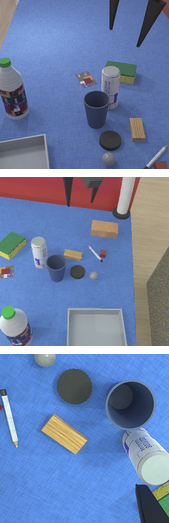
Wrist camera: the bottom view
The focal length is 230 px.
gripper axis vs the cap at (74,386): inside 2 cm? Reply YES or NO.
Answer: NO.
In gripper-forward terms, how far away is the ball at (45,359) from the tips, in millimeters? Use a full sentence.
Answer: The forward offset of the ball at (45,359) from the gripper's fingertips along the gripper's axis is 279 mm.
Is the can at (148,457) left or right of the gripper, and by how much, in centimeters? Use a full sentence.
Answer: Measured left/right from the fingertips, the can at (148,457) sits 7.5 cm right.
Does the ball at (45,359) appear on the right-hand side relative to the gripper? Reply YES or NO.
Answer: NO.
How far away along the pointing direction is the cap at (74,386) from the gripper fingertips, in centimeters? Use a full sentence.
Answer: The approach depth from the fingertips to the cap at (74,386) is about 29.8 cm.
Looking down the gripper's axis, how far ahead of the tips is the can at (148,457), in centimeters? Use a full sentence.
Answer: Ignoring sideways offset, the can at (148,457) is ahead of the fingertips along the gripper's pointing direction by 18.5 cm.
